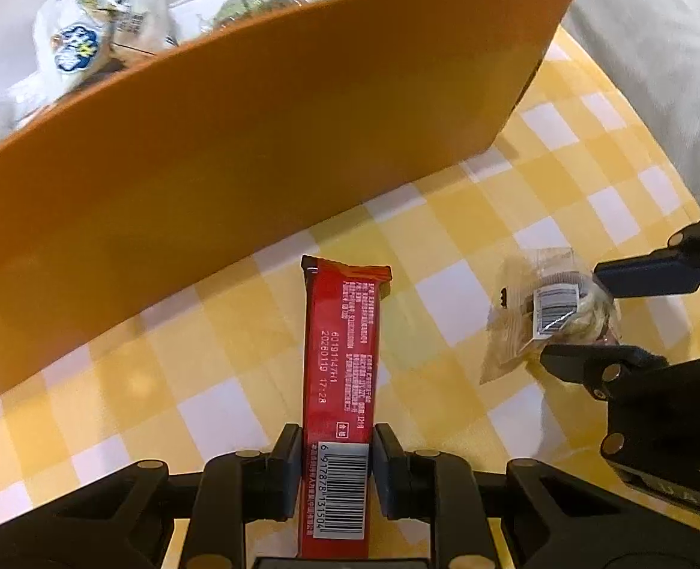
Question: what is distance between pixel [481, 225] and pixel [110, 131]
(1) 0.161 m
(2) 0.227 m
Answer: 1

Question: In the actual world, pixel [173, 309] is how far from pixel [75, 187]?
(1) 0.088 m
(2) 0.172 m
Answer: 1

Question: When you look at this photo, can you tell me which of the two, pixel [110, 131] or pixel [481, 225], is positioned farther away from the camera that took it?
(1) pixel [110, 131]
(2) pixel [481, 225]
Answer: 2

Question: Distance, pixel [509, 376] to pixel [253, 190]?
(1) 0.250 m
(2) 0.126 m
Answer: 2

